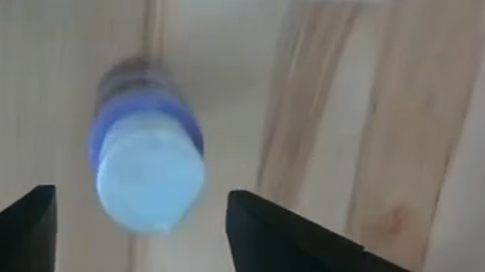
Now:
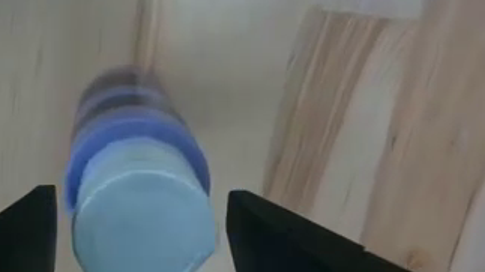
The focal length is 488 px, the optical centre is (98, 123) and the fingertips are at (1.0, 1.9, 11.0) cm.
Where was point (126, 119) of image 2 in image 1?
[137, 98]
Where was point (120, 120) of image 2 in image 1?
[132, 99]
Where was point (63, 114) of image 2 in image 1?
[85, 101]
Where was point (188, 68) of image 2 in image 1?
[190, 53]
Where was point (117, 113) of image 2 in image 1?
[129, 94]
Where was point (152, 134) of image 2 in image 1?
[158, 109]
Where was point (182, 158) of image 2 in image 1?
[181, 127]
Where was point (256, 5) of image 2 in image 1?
out of view
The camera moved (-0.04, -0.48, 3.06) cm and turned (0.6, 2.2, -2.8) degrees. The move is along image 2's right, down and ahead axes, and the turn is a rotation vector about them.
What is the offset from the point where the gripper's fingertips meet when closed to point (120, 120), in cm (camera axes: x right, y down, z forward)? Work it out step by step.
Match in image 1: (132, 99)
Lens distortion: small
Corrected for the turn = (132, 99) rotated by (-0.6, -2.2, 2.8) degrees = (114, 105)
Disparity in y = 105 - 120 = -15 px
Pixels from centre = 105 - 123 = -18 px
Depth = (focal length · move down - pixels from centre · move ahead) / disparity = (488 · (-0.48) - (-18) · 3.06) / (-15) = (-234.24 - (-55.08)) / (-15) = -179.16 / (-15) = 11.9 cm
Right of the camera = (x - centre x) · depth / focal length = (120 - 98) · 11.9 / 488 = 0.5 cm
Down from the camera = (y - centre y) · depth / focal length = (120 - 123) · 11.9 / 488 = -0.1 cm
From the fingertips = (right, down, depth) - fingertips = (0.5, -0.1, 11.9) - (1.0, 1.9, 11.0) = (-0.5, -2.0, 0.9) cm
Between the fingers? no
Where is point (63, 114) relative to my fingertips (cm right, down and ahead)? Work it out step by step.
Match in image 1: (85, 101)
Lens distortion: small
Corrected for the turn = (85, 101) rotated by (-0.6, -2.2, 2.8) degrees = (67, 105)
Disparity in y = 105 - 114 = -9 px, too small to triangulate
Depth ≈ 18.3 cm
Right of the camera = (x - centre x) · depth / focal length = (63 - 98) · 18.3 / 488 = -1.3 cm
Down from the camera = (y - centre y) · depth / focal length = (114 - 123) · 18.3 / 488 = -0.3 cm
From the fingertips = (right, down, depth) - fingertips = (-1.3, -0.3, 18.3) - (1.0, 1.9, 11.0) = (-2.3, -2.2, 7.3) cm
Between the fingers? no
